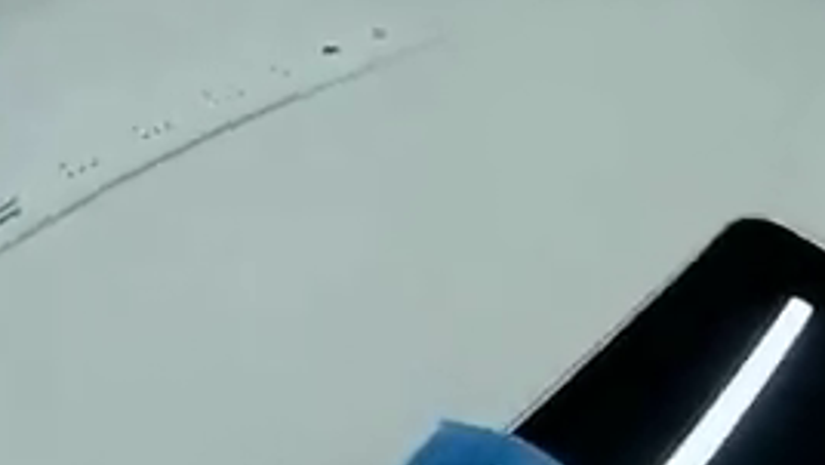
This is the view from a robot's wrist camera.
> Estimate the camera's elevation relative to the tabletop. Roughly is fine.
151mm
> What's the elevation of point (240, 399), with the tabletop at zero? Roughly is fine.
0mm
